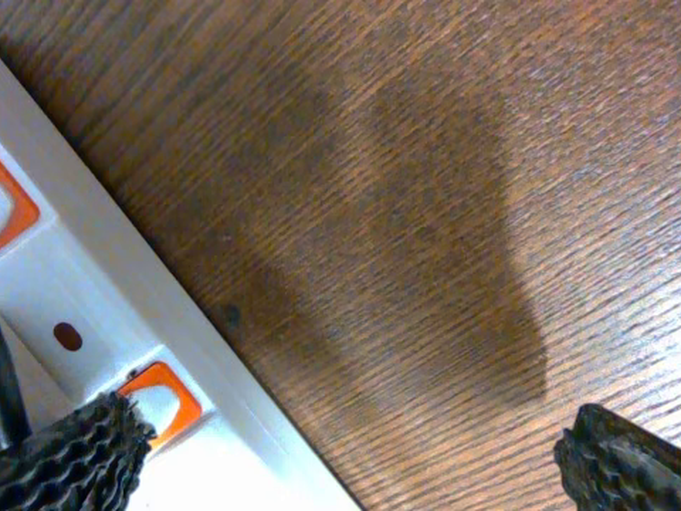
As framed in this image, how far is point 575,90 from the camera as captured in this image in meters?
0.087

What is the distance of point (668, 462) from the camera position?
6.5cm

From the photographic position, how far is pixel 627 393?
3.98 inches

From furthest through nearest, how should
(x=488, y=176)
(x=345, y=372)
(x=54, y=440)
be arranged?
1. (x=345, y=372)
2. (x=488, y=176)
3. (x=54, y=440)

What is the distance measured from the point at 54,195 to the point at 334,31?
6.9 cm

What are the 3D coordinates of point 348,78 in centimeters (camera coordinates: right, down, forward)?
(0.2, -3.7, 9.6)

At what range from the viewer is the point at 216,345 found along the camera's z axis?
0.374 ft

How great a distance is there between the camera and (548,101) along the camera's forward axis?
3.49 inches

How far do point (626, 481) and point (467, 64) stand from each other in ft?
0.264

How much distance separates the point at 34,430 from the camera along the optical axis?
90mm

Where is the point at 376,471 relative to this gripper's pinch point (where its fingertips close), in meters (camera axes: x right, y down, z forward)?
(0.007, 0.023, 0.027)

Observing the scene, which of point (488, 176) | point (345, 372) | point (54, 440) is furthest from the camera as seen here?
point (345, 372)

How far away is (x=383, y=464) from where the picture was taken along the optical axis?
12.1 cm

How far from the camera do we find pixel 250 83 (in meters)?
0.101

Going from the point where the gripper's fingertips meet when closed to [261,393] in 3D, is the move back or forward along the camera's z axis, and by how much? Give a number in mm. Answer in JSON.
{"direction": "forward", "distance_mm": 23}

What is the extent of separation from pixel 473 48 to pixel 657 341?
7.3 cm

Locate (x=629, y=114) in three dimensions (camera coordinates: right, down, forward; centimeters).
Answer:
(5.5, -2.7, 8.6)

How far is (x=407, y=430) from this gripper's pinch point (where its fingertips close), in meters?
0.028

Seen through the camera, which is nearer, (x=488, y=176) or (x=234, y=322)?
(x=488, y=176)

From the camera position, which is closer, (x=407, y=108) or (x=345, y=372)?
(x=407, y=108)

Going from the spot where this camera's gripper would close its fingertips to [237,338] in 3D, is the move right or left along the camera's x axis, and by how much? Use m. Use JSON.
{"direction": "left", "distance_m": 0.029}

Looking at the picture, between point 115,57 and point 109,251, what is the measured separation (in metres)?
0.045

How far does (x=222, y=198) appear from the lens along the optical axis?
11.0cm

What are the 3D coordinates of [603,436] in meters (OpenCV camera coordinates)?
(0.047, 0.033, 0.081)

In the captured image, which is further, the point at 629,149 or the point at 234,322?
the point at 234,322

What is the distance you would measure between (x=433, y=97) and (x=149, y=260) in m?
0.076

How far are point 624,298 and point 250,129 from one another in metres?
0.090
